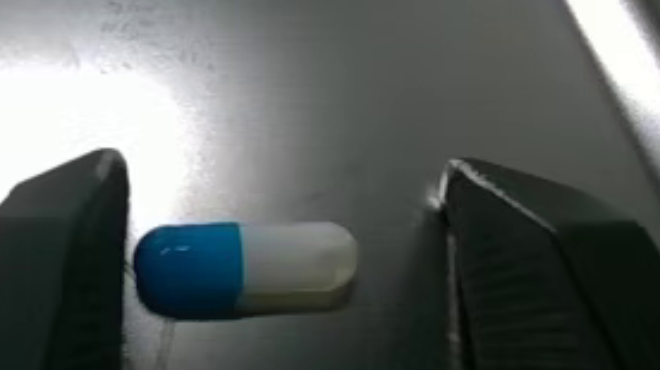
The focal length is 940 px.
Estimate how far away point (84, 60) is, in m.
0.11
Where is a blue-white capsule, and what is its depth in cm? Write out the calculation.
Pixel: (197, 268)
Endpoints: (135, 270), (355, 270)
Apparent size = 355 - 135 = 220 px
True size: about 2.3 cm
Distance = focal length * true size / apparent size = 940 * 2.3 / 220 = 9.8 cm
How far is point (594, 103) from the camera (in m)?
0.11
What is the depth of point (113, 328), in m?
0.10
